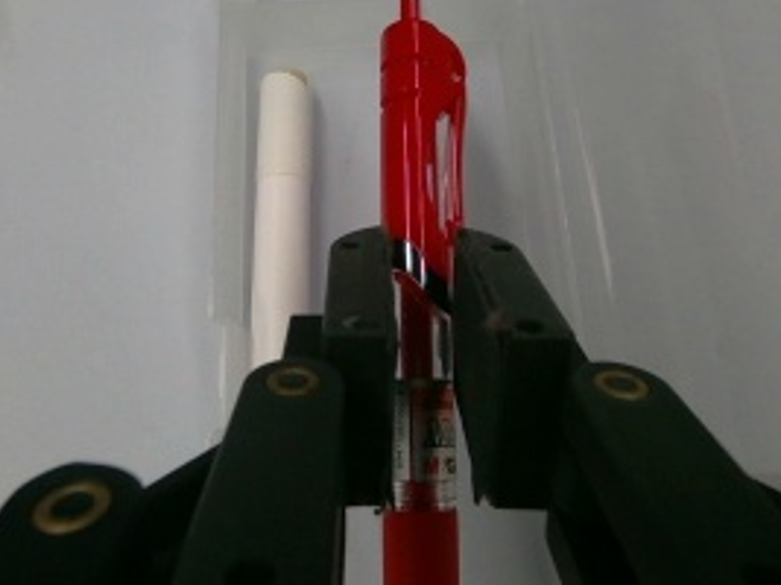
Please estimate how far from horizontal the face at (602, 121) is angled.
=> about 0°
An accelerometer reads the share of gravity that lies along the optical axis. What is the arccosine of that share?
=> about 12°
